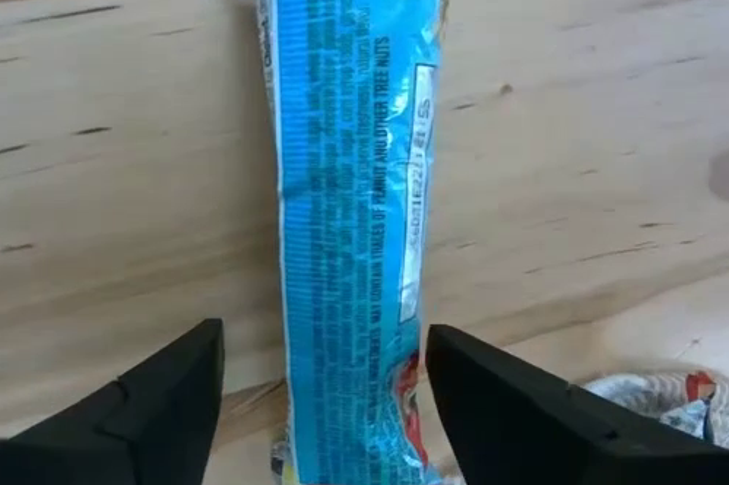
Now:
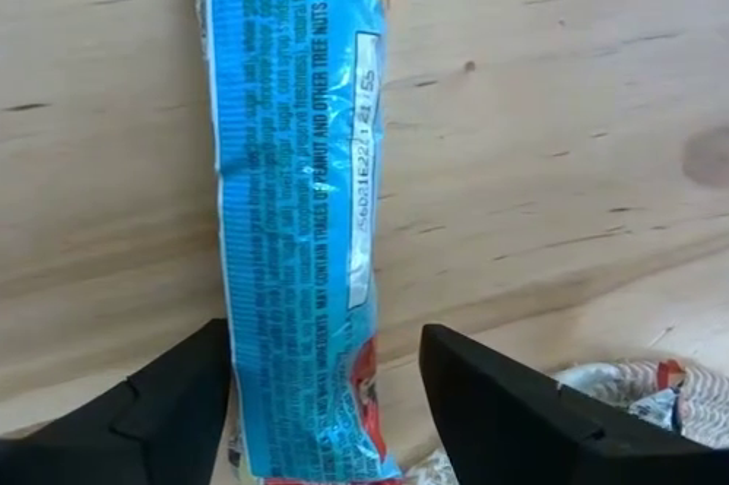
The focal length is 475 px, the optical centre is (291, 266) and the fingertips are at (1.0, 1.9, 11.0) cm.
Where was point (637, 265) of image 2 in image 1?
[664, 278]
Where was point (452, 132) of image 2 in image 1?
[487, 152]
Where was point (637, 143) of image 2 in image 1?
[665, 161]
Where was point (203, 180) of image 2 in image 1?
[253, 200]
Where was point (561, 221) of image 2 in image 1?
[591, 236]
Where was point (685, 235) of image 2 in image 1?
[710, 249]
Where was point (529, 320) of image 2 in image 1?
[560, 332]
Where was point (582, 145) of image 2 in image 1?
[611, 163]
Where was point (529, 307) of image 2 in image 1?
[560, 319]
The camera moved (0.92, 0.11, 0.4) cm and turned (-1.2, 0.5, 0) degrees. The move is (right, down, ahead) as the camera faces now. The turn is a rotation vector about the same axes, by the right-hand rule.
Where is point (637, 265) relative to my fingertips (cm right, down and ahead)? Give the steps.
Match in image 1: (664, 278)
Lens distortion: small
With the camera's turn undone = (664, 278) rotated by (1.2, -0.5, 0) degrees = (657, 268)
Shift in x = 657 - 637 = 20 px
Pixels from centre = 657 - 291 = 366 px
Depth = (focal length * move right - pixels from centre * move ahead) / shift = (475 * 0.92 - 366 * 0.4) / 20 = (437 - 146.4) / 20 = 290.6 / 20 = 14.5 cm
Right of the camera ≈ 10.7 cm
Down from the camera ≈ 0.0 cm
Offset = (right, down, depth) - fingertips = (10.7, 0.0, 14.5) - (1.0, 1.9, 11.0) = (9.7, -1.9, 3.5) cm
Between the fingers? no
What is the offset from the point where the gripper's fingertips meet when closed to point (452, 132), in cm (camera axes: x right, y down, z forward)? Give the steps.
Match in image 1: (487, 152)
Lens distortion: small
With the camera's turn undone = (487, 152) rotated by (1.2, -0.5, 0) degrees = (483, 142)
Shift in x = 483 - 452 = 31 px
Pixels from centre = 483 - 291 = 192 px
Depth = (focal length * move right - pixels from centre * move ahead) / shift = (475 * 0.92 - 192 * 0.4) / 31 = (437 - 76.8) / 31 = 360.2 / 31 = 11.6 cm
Right of the camera = (x - centre x) * depth / focal length = (452 - 291) * 11.6 / 475 = 3.9 cm
Down from the camera = (y - centre y) * depth / focal length = (132 - 266) * 11.6 / 475 = -3.3 cm
Offset = (right, down, depth) - fingertips = (3.9, -3.3, 11.6) - (1.0, 1.9, 11.0) = (2.9, -5.2, 0.6) cm
Between the fingers? no
